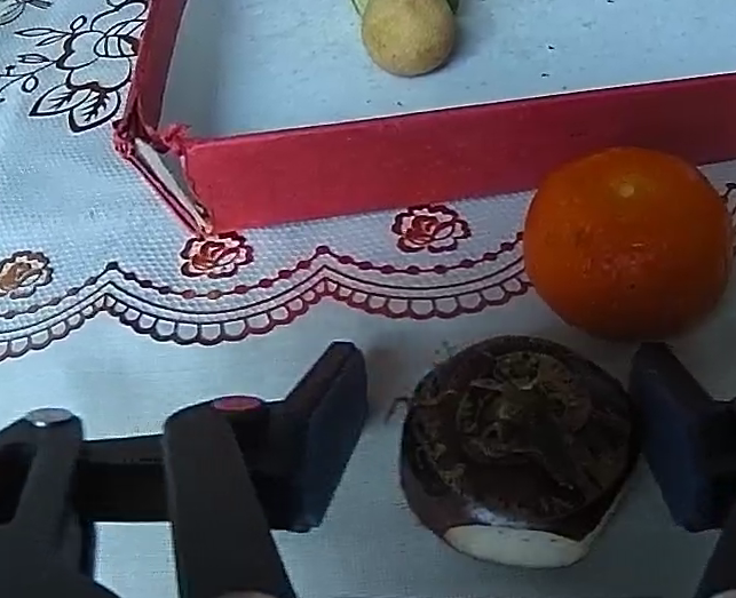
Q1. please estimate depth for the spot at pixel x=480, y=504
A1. It's roughly 5 in from the lens.

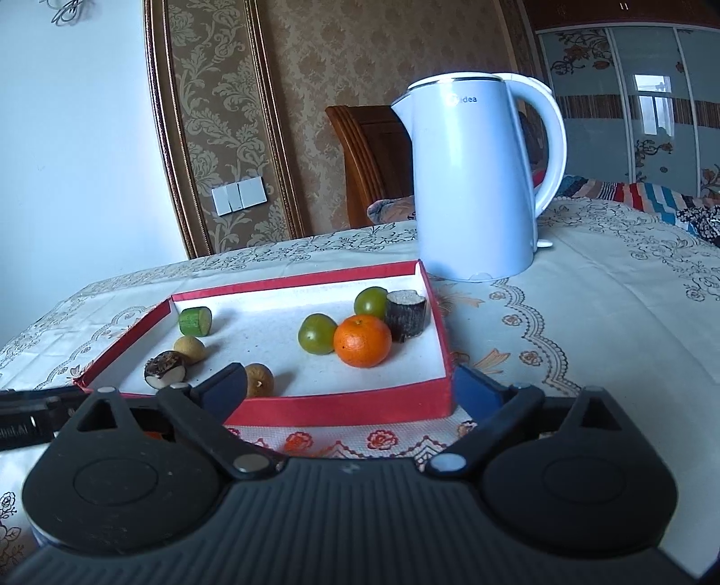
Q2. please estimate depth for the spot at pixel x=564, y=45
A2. It's roughly 85 in from the lens.

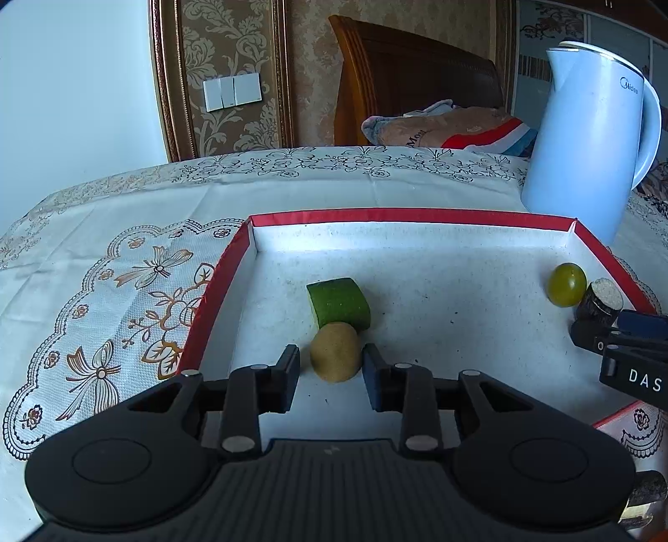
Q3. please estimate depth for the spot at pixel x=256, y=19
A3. It's roughly 25 in from the lens.

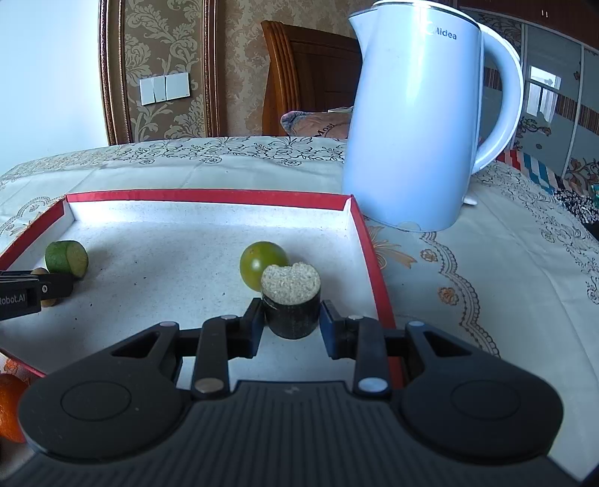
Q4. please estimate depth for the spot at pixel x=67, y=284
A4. It's roughly 6 in from the lens.

